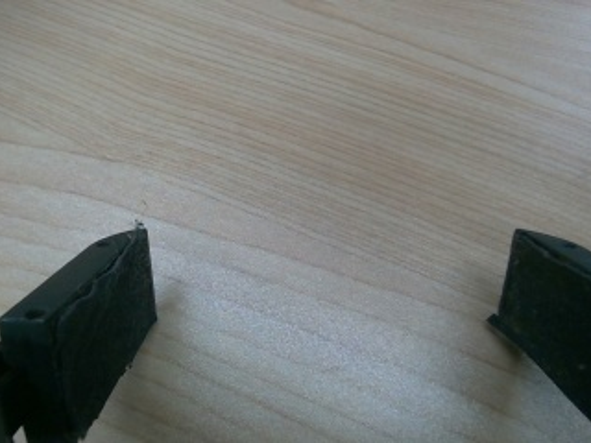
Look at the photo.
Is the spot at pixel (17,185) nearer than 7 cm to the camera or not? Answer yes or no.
No.
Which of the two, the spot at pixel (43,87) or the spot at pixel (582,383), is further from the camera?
The spot at pixel (43,87).
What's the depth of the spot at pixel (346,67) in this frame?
Approximately 13.8 cm.
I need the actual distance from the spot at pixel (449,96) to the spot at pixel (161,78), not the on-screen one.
Approximately 9.6 cm.
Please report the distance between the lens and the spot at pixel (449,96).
Approximately 13.2 cm.
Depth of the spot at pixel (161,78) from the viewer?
Approximately 13.5 cm.
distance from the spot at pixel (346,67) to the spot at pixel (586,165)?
Approximately 8.0 cm.
